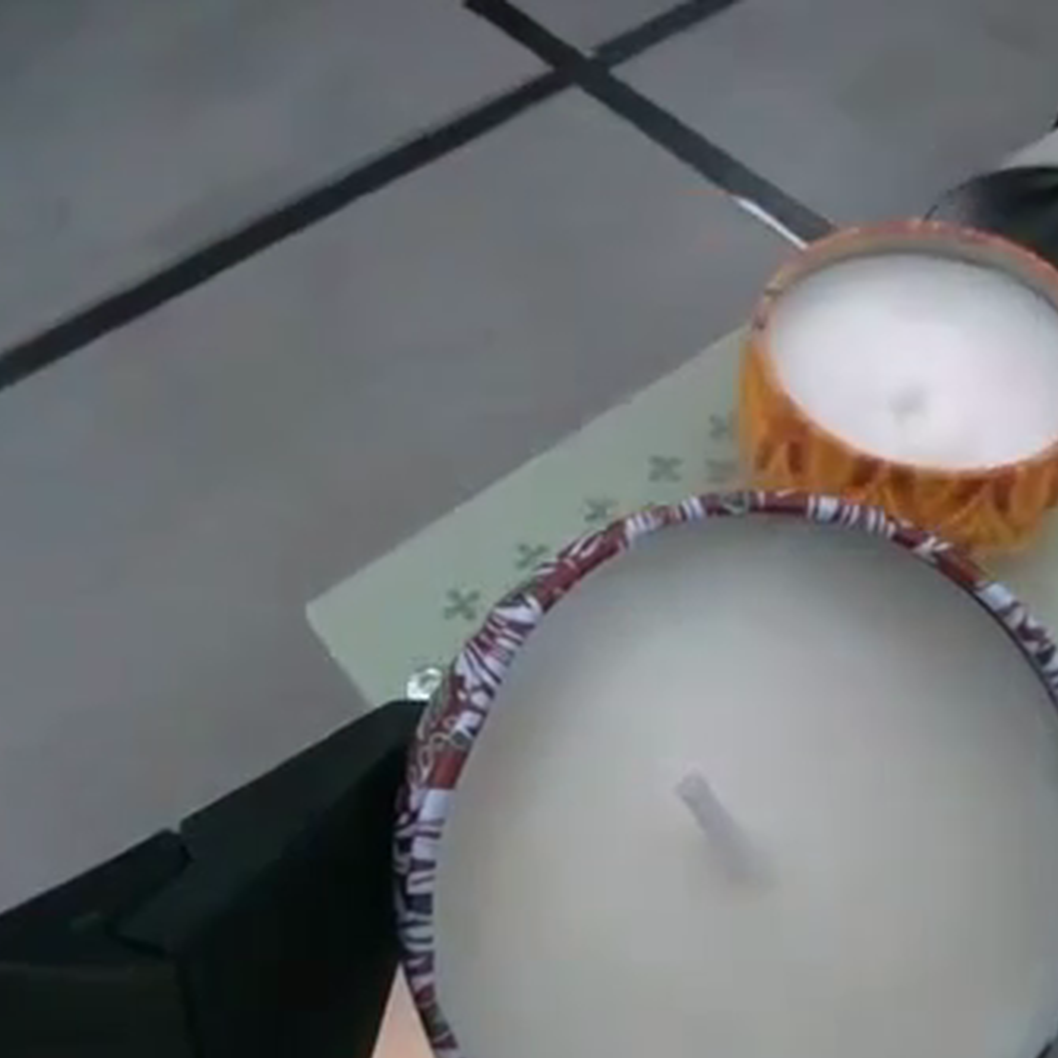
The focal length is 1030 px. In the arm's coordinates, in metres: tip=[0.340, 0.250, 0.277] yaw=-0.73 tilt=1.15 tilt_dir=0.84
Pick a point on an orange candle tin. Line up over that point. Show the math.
Orange candle tin: at (923, 377)
Where the gripper would land: (733, 756)
Offset right in the image ≈ 0.039 m
Offset up in the image ≈ 0.085 m
Image right, in the arm's axes = (cos(yaw), sin(yaw)) = (cos(-0.73), sin(-0.73)) = (0.745, -0.667)
Image up, in the arm's axes = (-sin(yaw), cos(yaw)) = (0.667, 0.745)
Move = offset right * image right + offset up * image up = 0.039 * (0.745, -0.667) + 0.085 * (0.667, 0.745) = (0.086, 0.037) m
Target = tip + move = (0.340, 0.250) + (0.086, 0.037) = (0.426, 0.287) m
Length of the move = sqrt(0.086^2 + 0.037^2) = 0.094 m
Lined up before moving (within 0.02 m)? 0.094 >= 0.02, so no
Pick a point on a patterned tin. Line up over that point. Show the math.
Patterned tin: at (762, 838)
Where the gripper would land: (733, 756)
Offset right in the image ≈ 0.001 m
Offset up in the image ≈ -0.019 m
Image right, in the arm's axes = (cos(yaw), sin(yaw)) = (cos(-0.73), sin(-0.73)) = (0.745, -0.667)
Image up, in the arm's axes = (-sin(yaw), cos(yaw)) = (0.667, 0.745)
Move = offset right * image right + offset up * image up = 0.001 * (0.745, -0.667) + (-0.019) * (0.667, 0.745) = (-0.012, -0.015) m
Target = tip + move = (0.340, 0.250) + (-0.012, -0.015) = (0.328, 0.235) m
Length of the move = sqrt((-0.012)^2 + (-0.015)^2) = 0.019 m
Lined up before moving (within 0.02 m)? 0.019 < 0.02, so yes
